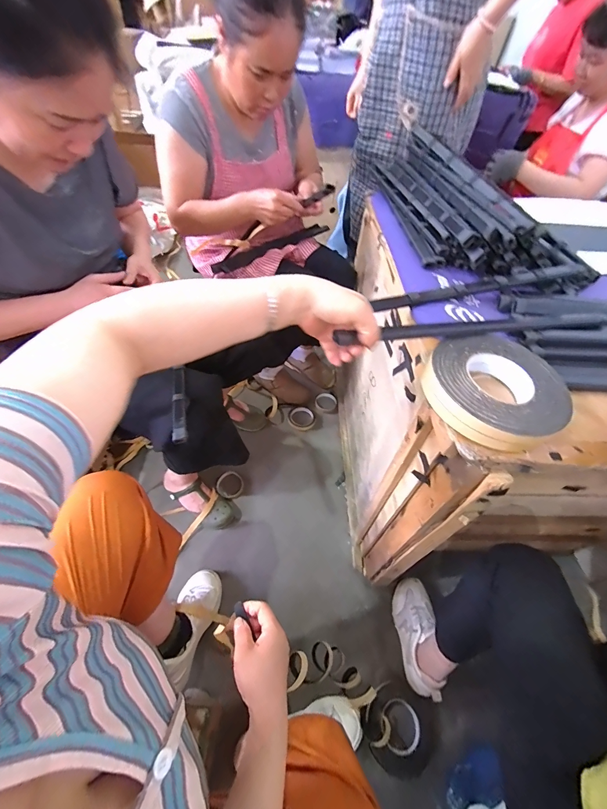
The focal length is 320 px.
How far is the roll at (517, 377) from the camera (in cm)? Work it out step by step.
Edges: (423, 394), (570, 394)
Physical size ~ 17.6 cm
Size in pixels = 570 - 423 = 147 px
Depth = focal length * physical size / size in pixels = 320 * 17.6 / 147 = 38.3 cm
